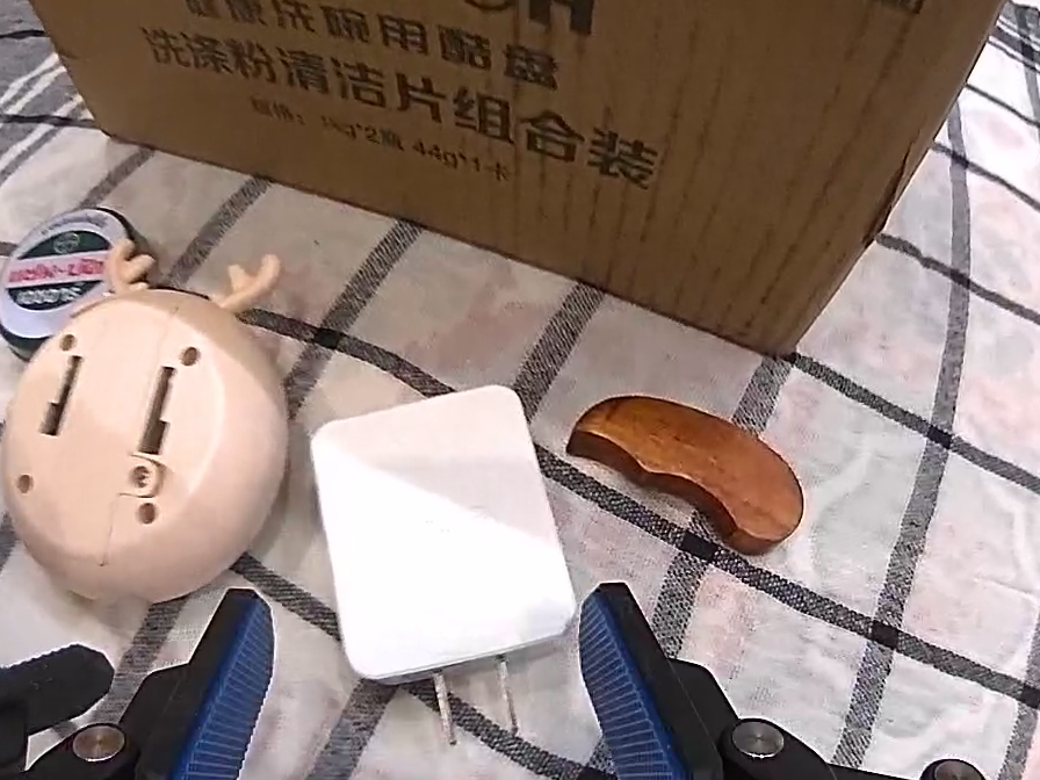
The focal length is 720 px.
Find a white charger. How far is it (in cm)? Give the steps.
Location: (447, 560)
Opposite edges: (336, 596), (560, 543)
Size in the image = sqrt((560 - 336)**2 + (596 - 543)**2) = 230 px
Actual size ~ 4.4 cm
Distance = focal length * actual size / size in the image = 720 * 4.4 / 230 = 13.8 cm
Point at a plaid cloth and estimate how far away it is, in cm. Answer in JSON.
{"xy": [969, 606], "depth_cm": 13.7}
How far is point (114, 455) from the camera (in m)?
0.136
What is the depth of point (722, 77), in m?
0.102
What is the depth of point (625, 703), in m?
0.091
